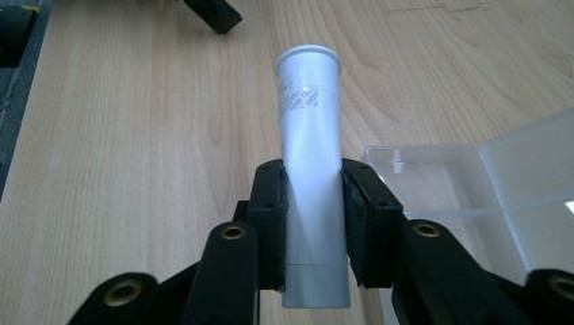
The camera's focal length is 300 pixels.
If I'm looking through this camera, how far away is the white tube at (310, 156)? 89 mm
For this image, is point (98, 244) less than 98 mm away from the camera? no
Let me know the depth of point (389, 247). 72 mm
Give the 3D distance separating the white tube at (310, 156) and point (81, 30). 253 mm
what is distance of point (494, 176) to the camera 192 mm
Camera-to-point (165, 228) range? 168 mm
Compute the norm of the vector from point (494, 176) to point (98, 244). 246 mm
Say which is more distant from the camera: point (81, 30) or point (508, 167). point (81, 30)
